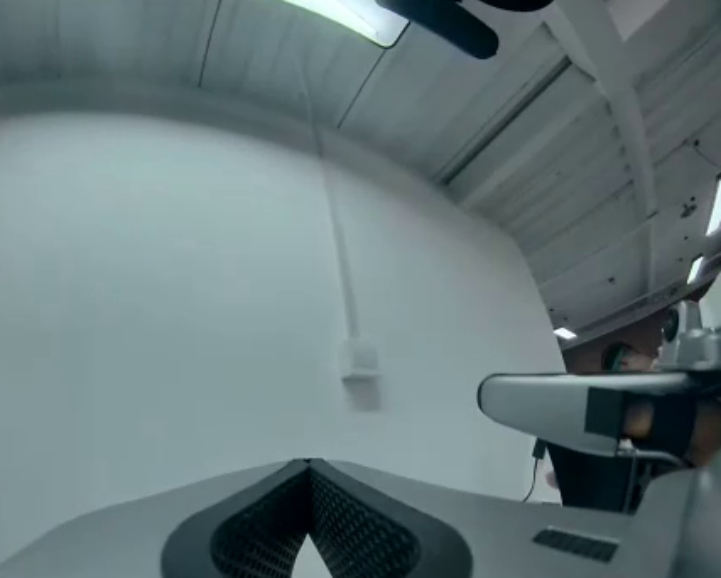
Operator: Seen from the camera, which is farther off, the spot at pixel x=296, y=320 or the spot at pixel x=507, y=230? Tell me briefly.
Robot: The spot at pixel x=507, y=230, it's more distant.
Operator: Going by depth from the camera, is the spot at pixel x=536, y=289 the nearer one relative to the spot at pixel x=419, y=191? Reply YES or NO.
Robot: NO
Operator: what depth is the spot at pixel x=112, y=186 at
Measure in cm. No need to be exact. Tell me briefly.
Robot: Estimated at 46 cm.
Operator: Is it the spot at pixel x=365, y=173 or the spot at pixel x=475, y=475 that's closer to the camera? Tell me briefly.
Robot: The spot at pixel x=475, y=475 sits closer.
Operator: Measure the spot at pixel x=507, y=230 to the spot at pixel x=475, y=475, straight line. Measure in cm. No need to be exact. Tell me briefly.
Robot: Roughly 203 cm in a straight line.
